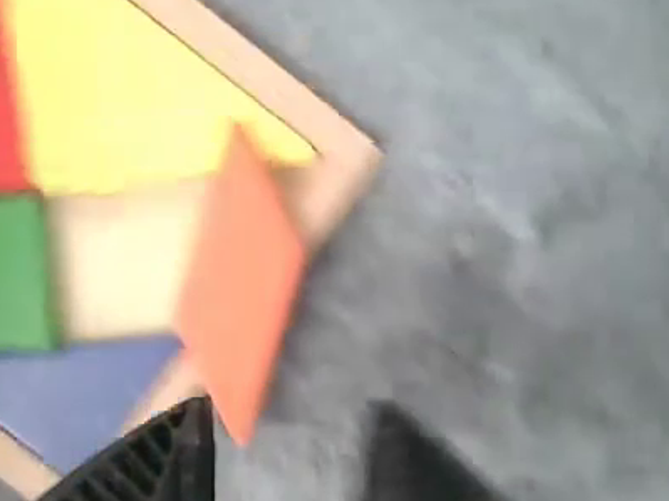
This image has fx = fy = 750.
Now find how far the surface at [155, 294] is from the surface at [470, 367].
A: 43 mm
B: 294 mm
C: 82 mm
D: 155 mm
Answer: C: 82 mm
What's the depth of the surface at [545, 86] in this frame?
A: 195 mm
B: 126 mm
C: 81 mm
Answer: A: 195 mm
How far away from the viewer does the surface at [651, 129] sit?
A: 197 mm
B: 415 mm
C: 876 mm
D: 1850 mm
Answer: A: 197 mm
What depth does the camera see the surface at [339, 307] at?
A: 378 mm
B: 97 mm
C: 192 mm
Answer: C: 192 mm
